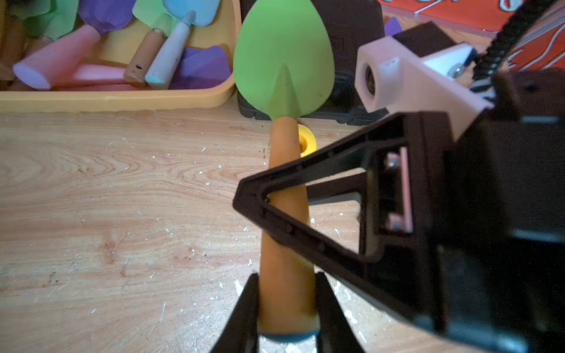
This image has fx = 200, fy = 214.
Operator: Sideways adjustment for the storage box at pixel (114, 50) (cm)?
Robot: Left by 23.7 cm
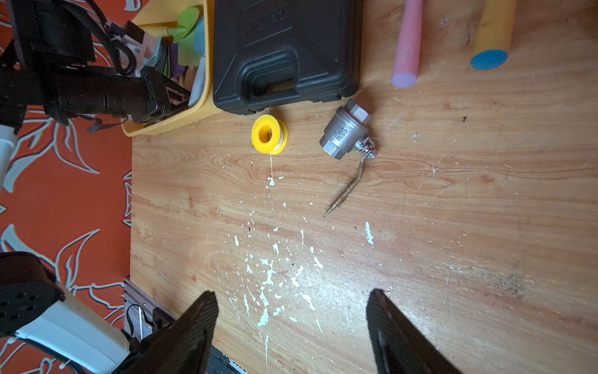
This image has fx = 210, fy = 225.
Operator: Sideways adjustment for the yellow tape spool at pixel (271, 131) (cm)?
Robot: Left by 4.1 cm
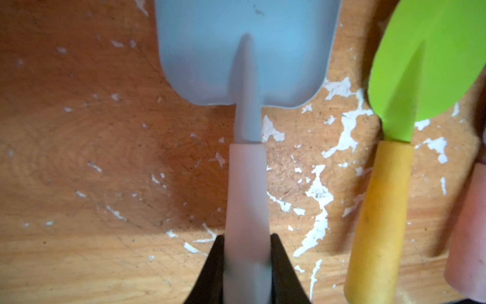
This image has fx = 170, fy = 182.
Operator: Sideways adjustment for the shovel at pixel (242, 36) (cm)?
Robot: Left by 0.2 cm
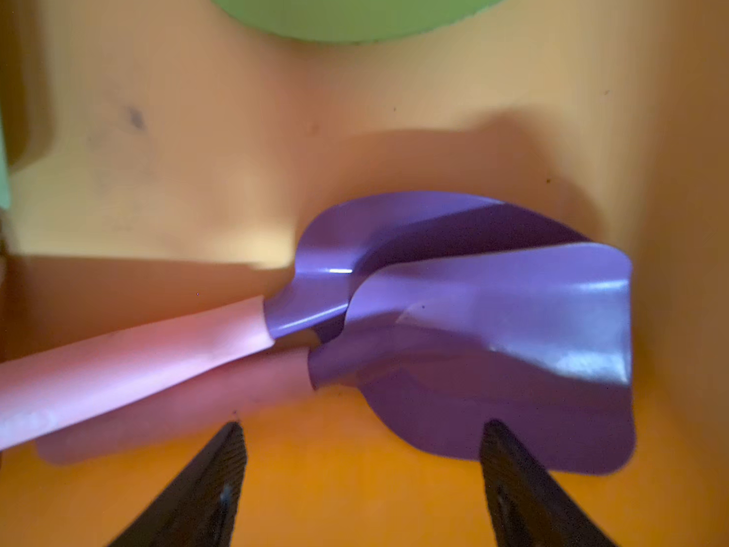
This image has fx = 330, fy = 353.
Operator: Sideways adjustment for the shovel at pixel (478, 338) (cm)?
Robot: Right by 3.7 cm
